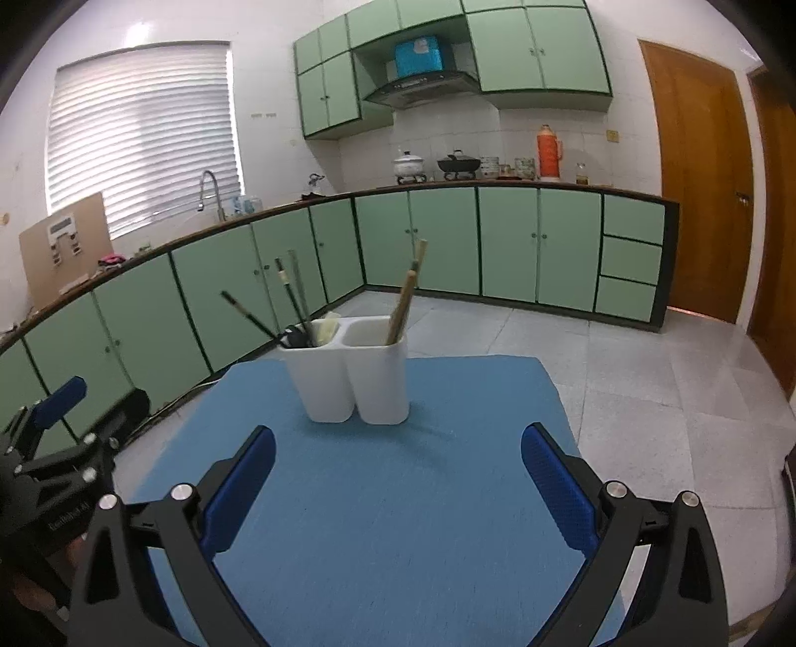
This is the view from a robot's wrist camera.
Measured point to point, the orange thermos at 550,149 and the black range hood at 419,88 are 94.4 cm apart.
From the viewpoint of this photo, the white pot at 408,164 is 189.1 cm away.
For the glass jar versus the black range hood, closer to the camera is the glass jar.
